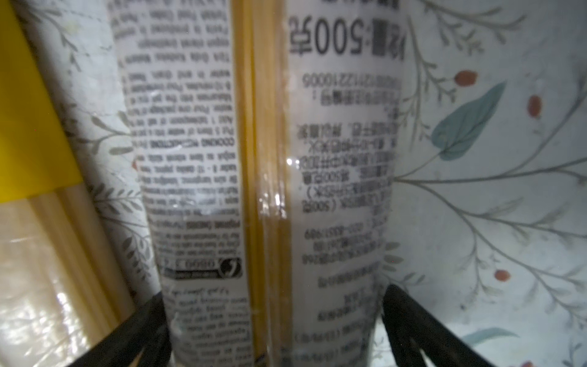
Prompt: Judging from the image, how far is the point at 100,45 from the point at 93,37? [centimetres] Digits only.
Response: 0.3

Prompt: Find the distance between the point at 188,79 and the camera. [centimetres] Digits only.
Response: 5.4

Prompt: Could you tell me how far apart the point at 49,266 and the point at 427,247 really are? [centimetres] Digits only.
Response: 14.6

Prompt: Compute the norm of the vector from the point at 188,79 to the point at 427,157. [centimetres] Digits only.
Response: 9.1

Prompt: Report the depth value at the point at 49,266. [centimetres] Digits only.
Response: 6.9

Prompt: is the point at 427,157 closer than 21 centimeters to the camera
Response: Yep

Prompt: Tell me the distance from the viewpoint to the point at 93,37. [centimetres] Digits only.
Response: 7.3

